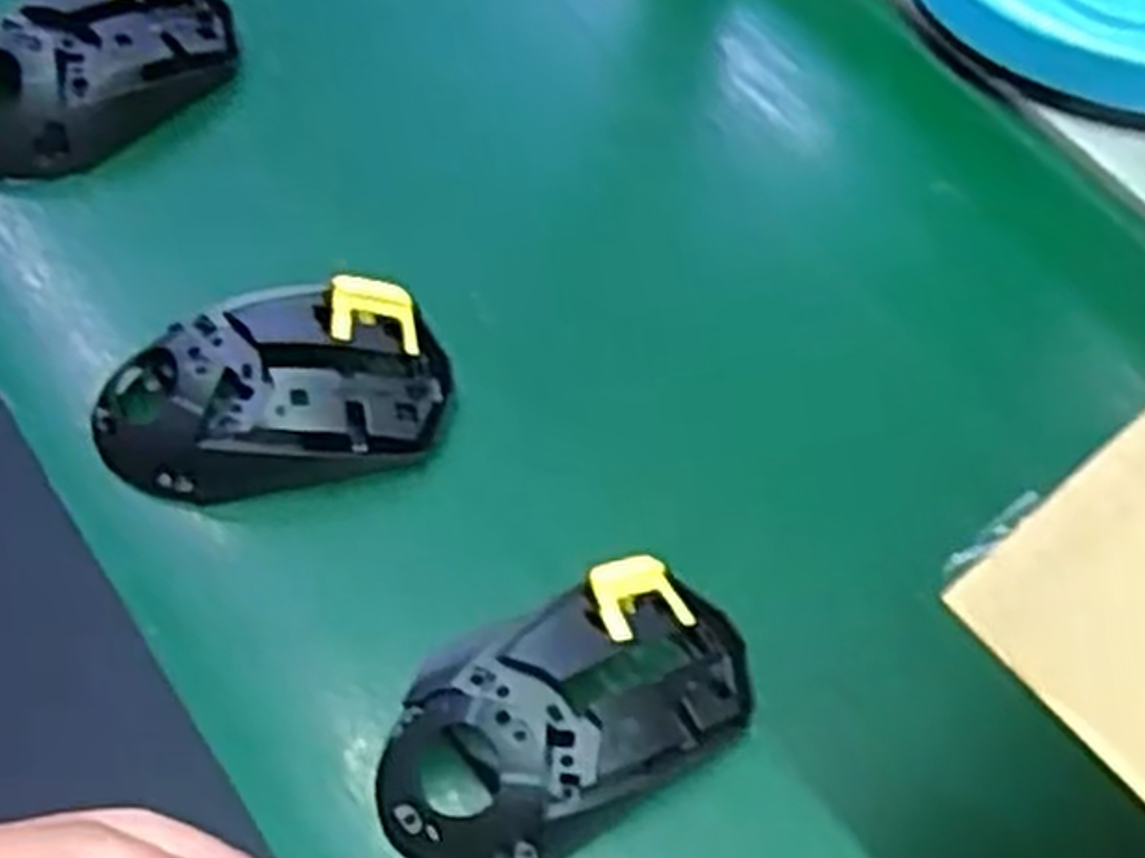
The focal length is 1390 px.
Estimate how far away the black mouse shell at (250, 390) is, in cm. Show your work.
Opposite edges: (91, 435), (450, 360)
Actual size ≈ 12.2 cm
Apparent size = √((450 - 91)² + (435 - 360)²) = 367 px
Distance from the camera = focal length · actual size / apparent size = 1390 · 12.2 / 367 = 46.2 cm
